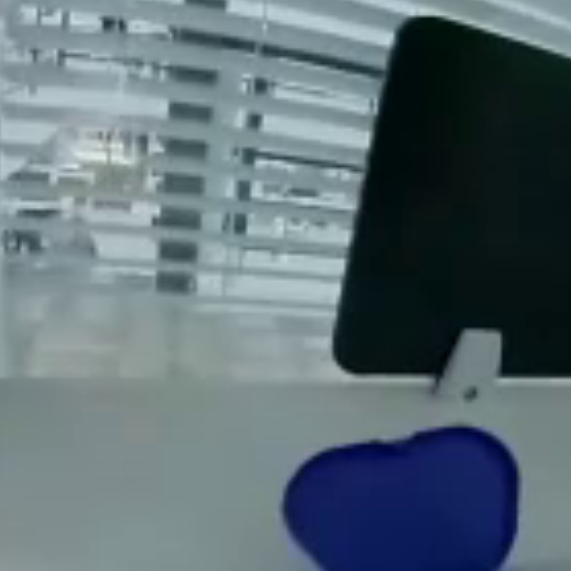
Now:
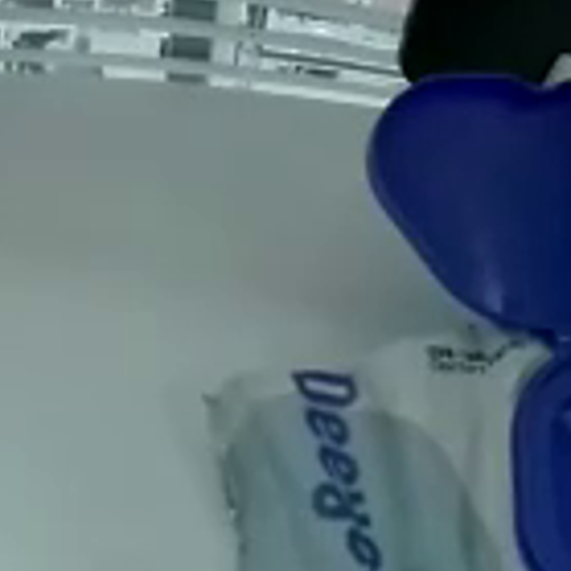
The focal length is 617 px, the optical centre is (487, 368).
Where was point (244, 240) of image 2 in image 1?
[210, 540]
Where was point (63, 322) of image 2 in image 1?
out of view
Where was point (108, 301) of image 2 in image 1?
out of view
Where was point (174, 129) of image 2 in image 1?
[160, 433]
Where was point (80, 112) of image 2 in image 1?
[85, 418]
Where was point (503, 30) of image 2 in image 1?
[409, 316]
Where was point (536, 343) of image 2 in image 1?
out of view
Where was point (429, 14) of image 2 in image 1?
[352, 318]
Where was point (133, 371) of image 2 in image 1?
out of view
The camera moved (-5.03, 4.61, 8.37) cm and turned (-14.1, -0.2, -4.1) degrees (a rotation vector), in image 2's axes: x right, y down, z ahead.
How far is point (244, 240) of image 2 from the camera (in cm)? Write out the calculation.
In image 1: (210, 540)
Lens distortion: too large to triangulate
Depth ≈ 19.8 cm
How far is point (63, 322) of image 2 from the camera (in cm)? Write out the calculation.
In image 1: out of view, so can't triangulate
Depth ≈ 14.5 cm
